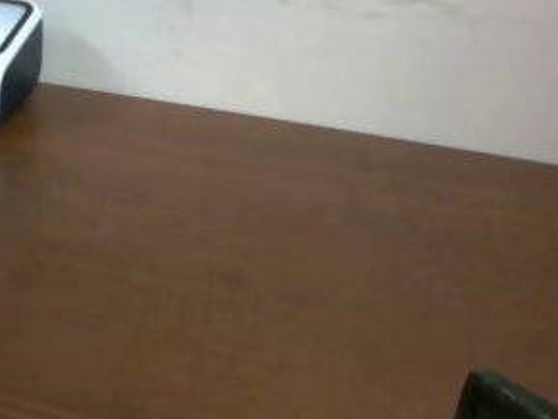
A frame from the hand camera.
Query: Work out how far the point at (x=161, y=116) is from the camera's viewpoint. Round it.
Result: Roughly 59 centimetres.
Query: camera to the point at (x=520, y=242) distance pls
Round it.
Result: Roughly 52 centimetres.
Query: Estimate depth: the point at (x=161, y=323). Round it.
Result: Roughly 35 centimetres.
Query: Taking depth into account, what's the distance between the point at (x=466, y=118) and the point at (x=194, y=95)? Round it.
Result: Roughly 26 centimetres.
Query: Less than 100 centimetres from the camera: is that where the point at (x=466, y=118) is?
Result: Yes.
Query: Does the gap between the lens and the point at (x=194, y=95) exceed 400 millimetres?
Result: Yes.
